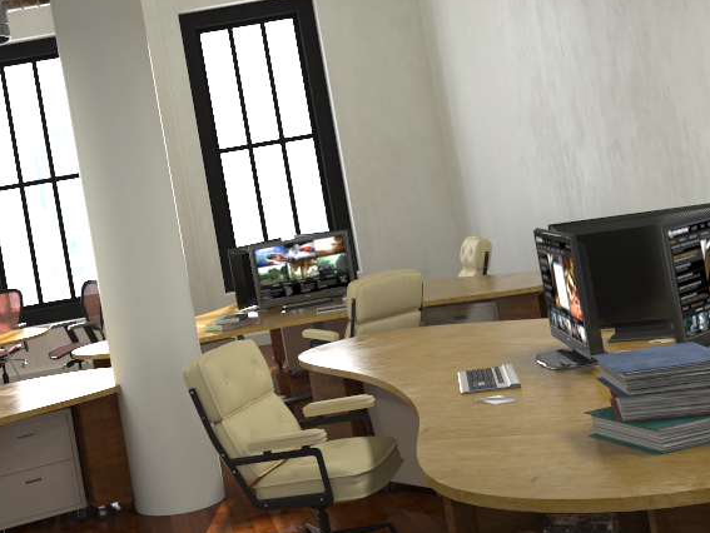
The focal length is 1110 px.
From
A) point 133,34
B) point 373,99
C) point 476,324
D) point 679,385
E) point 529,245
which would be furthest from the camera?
point 373,99

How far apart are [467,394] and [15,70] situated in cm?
1589

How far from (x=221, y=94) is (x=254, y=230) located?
261 centimetres

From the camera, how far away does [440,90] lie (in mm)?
12900

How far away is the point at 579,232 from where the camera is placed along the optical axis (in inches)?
213

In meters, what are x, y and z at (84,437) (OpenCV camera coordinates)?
(-1.51, 0.97, 6.16)

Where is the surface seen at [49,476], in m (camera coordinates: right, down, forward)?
(-1.71, 1.19, 6.14)

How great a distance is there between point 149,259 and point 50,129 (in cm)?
1371

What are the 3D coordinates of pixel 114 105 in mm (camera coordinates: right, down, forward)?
(-1314, -888, 5993)

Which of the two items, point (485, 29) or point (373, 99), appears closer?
point (485, 29)

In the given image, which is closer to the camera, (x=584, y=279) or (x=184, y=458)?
(x=584, y=279)

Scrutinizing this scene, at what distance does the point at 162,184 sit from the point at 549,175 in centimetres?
493

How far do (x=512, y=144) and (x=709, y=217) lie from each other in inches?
249

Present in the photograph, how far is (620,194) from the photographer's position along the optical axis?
8.94 meters

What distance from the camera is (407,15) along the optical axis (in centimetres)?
1307

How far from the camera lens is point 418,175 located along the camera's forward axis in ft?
43.2

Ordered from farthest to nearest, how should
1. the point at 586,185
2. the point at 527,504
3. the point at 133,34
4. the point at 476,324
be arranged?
1. the point at 586,185
2. the point at 476,324
3. the point at 133,34
4. the point at 527,504

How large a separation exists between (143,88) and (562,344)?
2.58 metres

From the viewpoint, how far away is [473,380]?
15.7ft

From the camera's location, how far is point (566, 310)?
4.97 metres

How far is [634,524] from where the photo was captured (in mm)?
3543

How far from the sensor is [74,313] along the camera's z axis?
12.6m

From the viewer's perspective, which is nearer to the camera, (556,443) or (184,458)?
(556,443)
